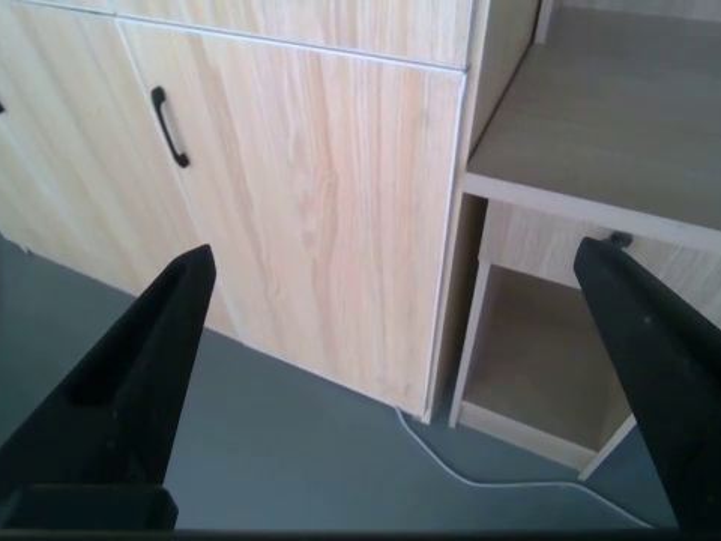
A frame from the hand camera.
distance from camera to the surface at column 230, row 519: 87 centimeters
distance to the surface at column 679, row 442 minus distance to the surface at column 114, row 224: -78 centimeters
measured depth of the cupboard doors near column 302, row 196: 62 centimeters
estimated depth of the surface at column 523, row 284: 104 centimeters
